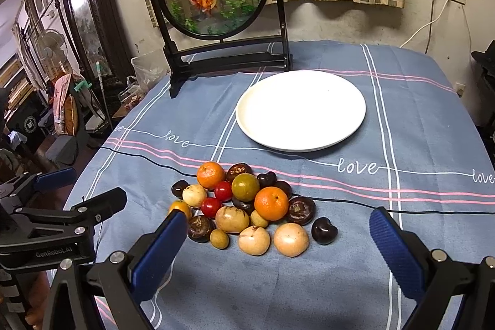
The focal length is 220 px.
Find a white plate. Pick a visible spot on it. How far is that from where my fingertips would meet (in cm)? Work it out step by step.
Where the fingertips would meet: pixel (281, 207), depth ~ 12.9 cm
White plate: pixel (295, 111), depth ~ 44.9 cm
Ahead = object depth - fingertip depth = 44.9 - 12.9 = 32.0 cm
Right of the fingertips ~ 3.1 cm
Down from the fingertips ~ -11.1 cm
Straight-line distance = sqrt(ahead**2 + right**2 + down**2) = sqrt(32.0**2 + 3.1**2 + (-11.1)**2) = 34.0 cm
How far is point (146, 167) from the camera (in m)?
0.391
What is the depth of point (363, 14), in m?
0.918
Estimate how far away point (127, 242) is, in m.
0.281
